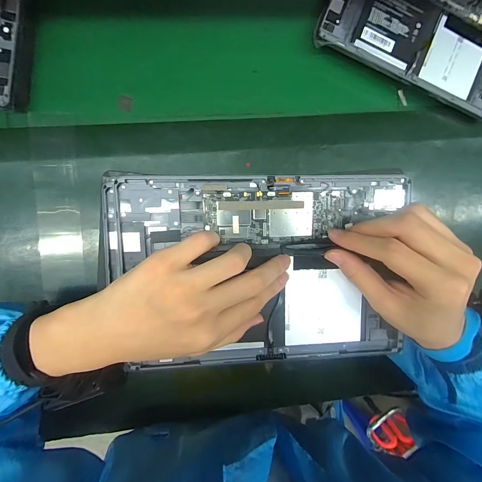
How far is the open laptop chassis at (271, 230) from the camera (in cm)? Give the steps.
Edges: (100, 194), (411, 198)
Real size ≈ 27.4 cm
Size in pixels = √((411 − 100)² + (198 − 194)²) = 311 px
Focal length ≈ 250 px
Distance = focal length × real size ÷ size in pixels = 250 × 27.4 ÷ 311 = 22.0 cm
